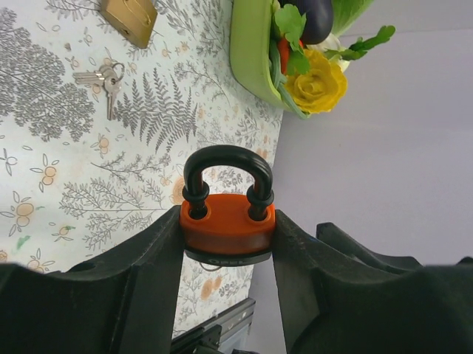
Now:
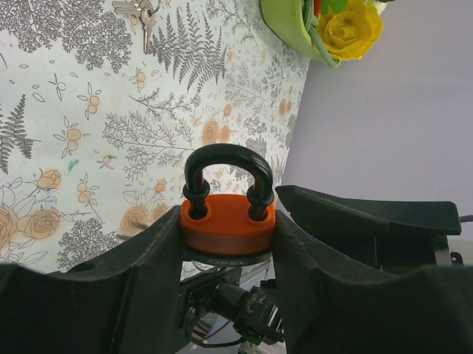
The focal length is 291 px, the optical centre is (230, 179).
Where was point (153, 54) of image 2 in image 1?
[118, 120]
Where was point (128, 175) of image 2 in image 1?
[89, 244]
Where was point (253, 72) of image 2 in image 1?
[226, 126]
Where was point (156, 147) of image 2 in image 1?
[121, 211]
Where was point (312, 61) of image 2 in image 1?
[286, 112]
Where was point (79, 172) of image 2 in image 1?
[30, 248]
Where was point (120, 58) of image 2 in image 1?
[81, 126]
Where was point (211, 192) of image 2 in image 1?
hidden
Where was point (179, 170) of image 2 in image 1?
hidden
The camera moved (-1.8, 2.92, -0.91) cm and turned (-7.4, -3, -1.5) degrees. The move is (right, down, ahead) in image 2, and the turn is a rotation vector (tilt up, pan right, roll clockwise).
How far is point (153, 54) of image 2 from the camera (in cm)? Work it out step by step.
Match in image 1: (118, 120)
Lens distortion: small
Corrected for the turn = (118, 120) rotated by (7.4, 3, 1.5) degrees = (134, 78)
Disparity in y = 78 - 54 = 24 px
Pixels from centre = 78 - 179 = -101 px
Depth = (focal length · move down - pixels from centre · move ahead) / disparity = (291 · 2.92 - (-101) · (-0.91)) / 24 = (849.72 - 91.91) / 24 = 757.81 / 24 = 31.6 cm
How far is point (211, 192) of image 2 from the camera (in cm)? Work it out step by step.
Match in image 1: hidden, so can't triangulate
Depth ≈ 47.9 cm
